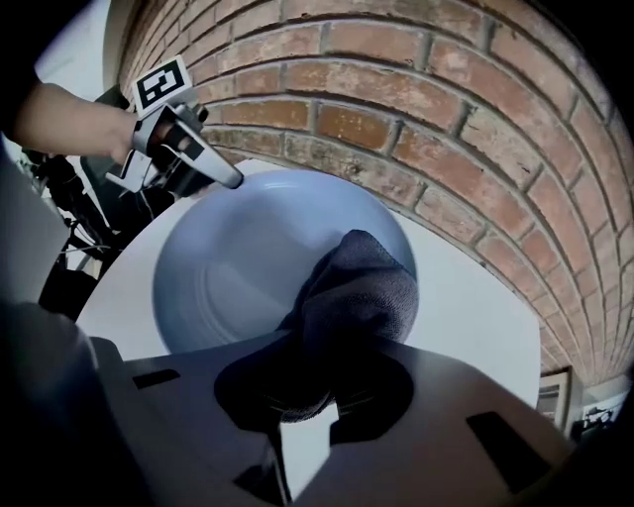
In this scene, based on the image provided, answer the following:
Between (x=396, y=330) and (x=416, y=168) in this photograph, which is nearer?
(x=396, y=330)

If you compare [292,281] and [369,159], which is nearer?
[292,281]

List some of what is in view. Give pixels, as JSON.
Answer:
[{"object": "dark cloth", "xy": [362, 287]}]

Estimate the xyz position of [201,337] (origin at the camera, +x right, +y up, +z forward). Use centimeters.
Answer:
(-10.9, -7.6, 11.0)

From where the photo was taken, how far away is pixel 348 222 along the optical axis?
0.185 meters

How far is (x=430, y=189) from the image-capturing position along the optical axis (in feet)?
0.560

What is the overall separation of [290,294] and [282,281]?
0.054 ft

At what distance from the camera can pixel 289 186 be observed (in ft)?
0.634

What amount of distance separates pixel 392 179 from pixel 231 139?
14.42 inches

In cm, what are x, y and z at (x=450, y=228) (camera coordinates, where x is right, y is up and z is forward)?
(20.6, 4.4, 18.9)

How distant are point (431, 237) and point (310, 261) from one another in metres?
0.198

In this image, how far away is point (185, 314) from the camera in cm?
11.4

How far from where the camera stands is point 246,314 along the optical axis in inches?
5.24

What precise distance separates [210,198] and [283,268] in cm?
12.9

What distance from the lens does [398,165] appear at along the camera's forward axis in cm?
17.3

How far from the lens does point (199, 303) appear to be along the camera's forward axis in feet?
0.415

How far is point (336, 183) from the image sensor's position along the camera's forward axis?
7.50 inches

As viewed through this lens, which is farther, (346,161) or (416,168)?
(346,161)
